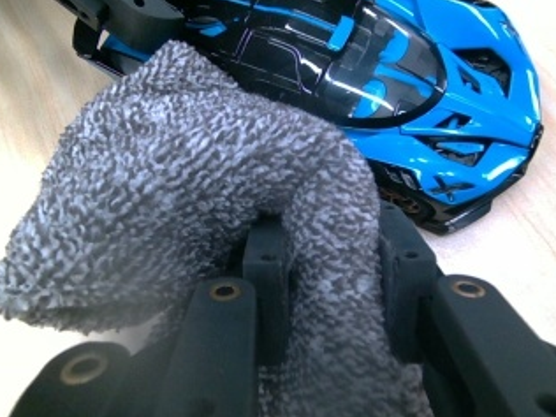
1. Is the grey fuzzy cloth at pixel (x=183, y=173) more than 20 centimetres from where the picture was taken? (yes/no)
no
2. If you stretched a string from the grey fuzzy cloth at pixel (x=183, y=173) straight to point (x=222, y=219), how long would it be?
about 1.3 centimetres
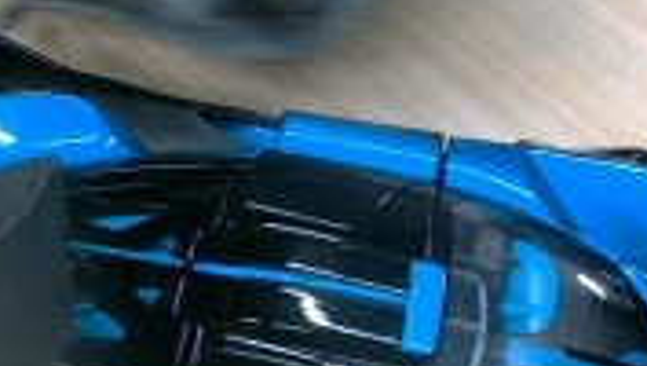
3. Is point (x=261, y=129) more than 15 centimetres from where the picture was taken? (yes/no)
no
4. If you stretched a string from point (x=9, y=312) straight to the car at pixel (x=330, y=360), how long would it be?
about 3.7 centimetres
